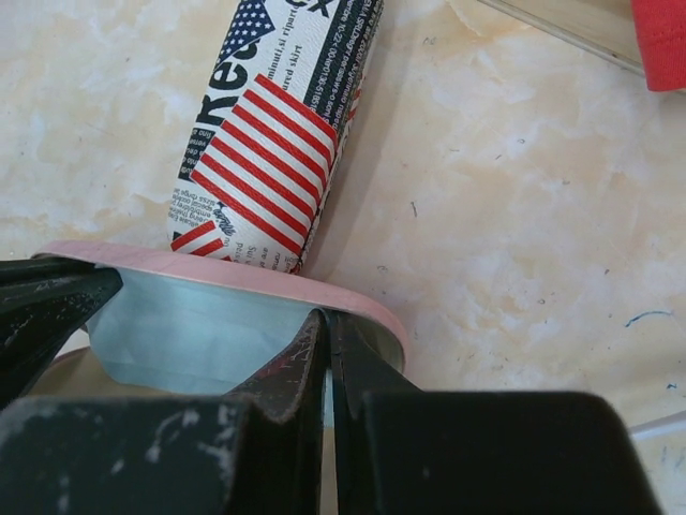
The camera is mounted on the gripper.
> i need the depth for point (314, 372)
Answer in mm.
93 millimeters, roughly.
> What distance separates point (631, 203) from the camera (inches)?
Its depth is about 6.8 inches.
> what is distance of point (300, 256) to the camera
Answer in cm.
Looks like 17.8 centimeters.
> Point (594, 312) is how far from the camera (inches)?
It's roughly 6.7 inches from the lens.
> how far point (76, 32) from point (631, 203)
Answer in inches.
Roughly 11.9 inches in a straight line.
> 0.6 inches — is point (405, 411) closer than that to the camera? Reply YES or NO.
NO
